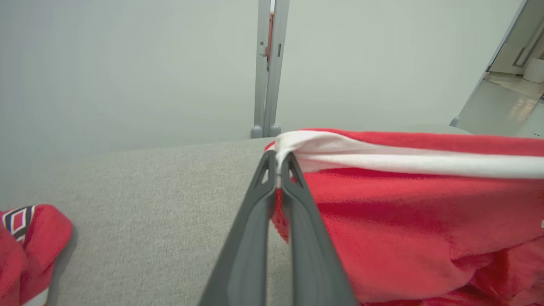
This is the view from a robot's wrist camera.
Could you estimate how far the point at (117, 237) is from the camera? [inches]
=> roughly 8.2 inches
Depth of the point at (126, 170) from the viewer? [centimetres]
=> roughly 29.8 centimetres
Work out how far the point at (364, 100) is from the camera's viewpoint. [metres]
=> roughly 0.772 metres
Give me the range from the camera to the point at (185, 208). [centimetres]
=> roughly 24.6 centimetres
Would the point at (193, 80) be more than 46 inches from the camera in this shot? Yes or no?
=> no
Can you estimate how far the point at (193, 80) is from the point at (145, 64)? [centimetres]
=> roughly 11.8 centimetres
